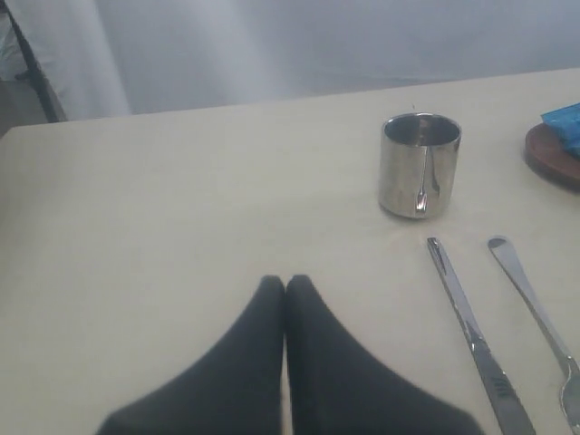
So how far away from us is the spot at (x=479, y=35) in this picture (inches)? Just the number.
36
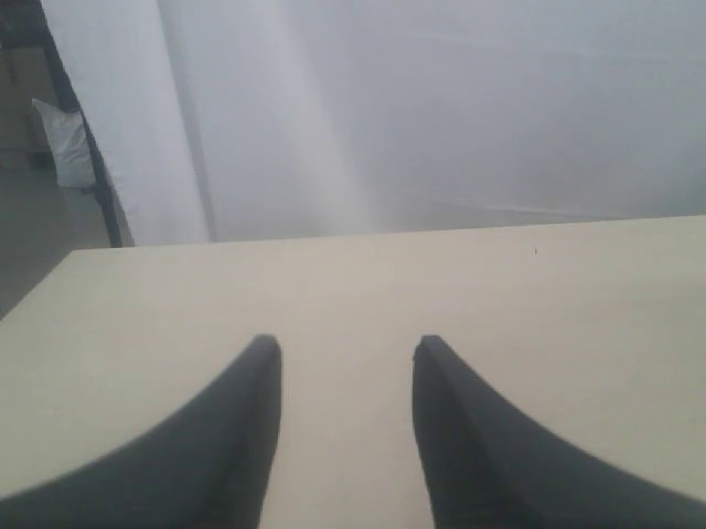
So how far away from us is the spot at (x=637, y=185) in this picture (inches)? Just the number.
30
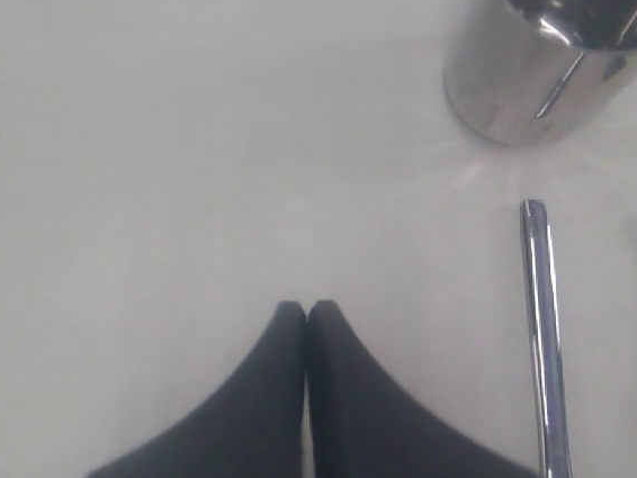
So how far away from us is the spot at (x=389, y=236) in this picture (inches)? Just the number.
10
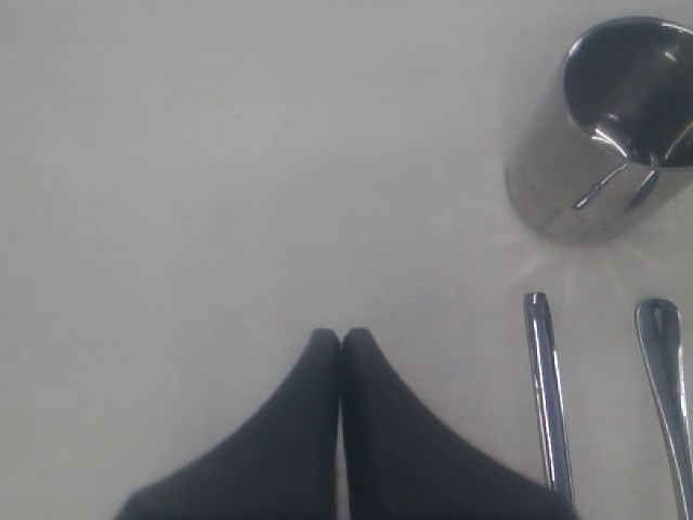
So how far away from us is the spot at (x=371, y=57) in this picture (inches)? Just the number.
12
